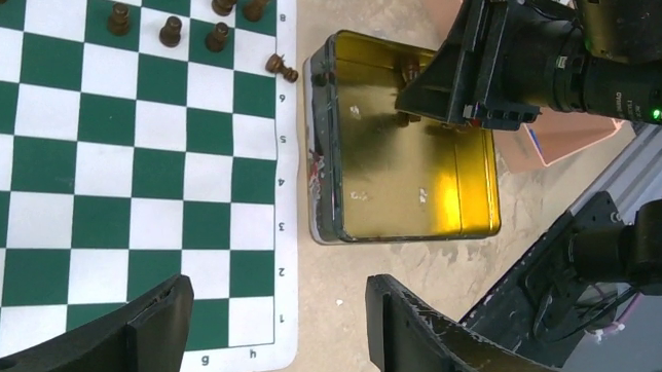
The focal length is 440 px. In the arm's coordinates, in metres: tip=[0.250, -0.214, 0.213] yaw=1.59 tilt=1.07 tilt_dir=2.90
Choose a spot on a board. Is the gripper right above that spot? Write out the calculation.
Board: at (81, 151)
Where the gripper would land: (181, 287)
Gap right in the image ≈ -0.073 m
Gap up in the image ≈ 0.093 m
Image right, in the arm's axes = (cos(yaw), sin(yaw)) = (cos(1.59), sin(1.59)) = (-0.019, 1.000)
Image up, in the arm's axes = (-sin(yaw), cos(yaw)) = (-1.000, -0.019)
Move = gap right * image right + gap up * image up = -0.073 * (-0.019, 1.000) + 0.093 * (-1.000, -0.019) = (-0.092, -0.075) m
Target = tip + move = (0.250, -0.214) + (-0.092, -0.075) = (0.158, -0.289) m
Distance to move = sqrt((-0.092)^2 + (-0.075)^2) = 0.119 m
Lined up (within 0.02 m)? 0.119 >= 0.02, so no
